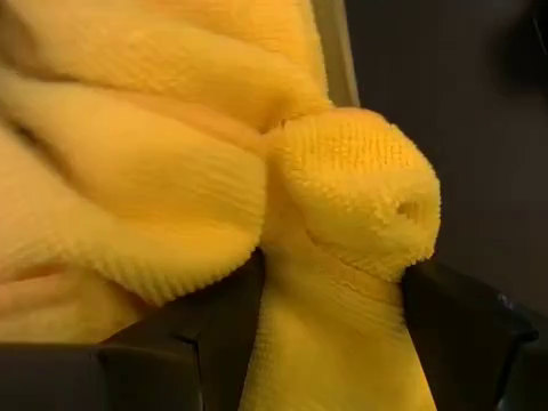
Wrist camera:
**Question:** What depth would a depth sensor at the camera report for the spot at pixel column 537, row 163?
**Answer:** around 7.5 in

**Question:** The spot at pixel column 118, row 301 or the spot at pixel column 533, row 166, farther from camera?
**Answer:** the spot at pixel column 533, row 166

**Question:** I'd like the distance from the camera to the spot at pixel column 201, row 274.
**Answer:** around 3.1 in

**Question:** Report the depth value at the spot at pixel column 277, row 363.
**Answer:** around 3.6 in

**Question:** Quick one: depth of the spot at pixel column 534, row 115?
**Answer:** around 7.5 in

